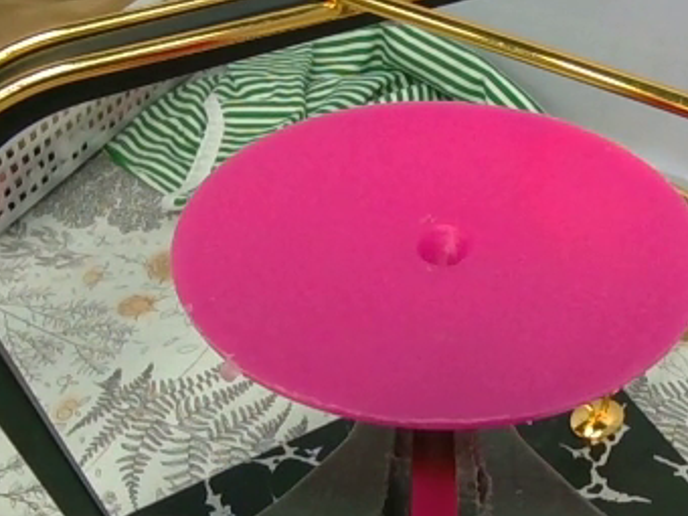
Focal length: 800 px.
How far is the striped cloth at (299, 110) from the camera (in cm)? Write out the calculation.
True size ≈ 29.0 cm
Opposite edges: (114, 161), (483, 60)
Size in the image = √((483 − 114)² + (161 − 60)²) = 383 px
Distance from the camera = focal length × true size ÷ size in the image = 800 × 29.0 ÷ 383 = 60.6 cm
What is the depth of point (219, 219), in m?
0.114
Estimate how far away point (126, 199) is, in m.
0.572
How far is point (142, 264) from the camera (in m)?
0.526
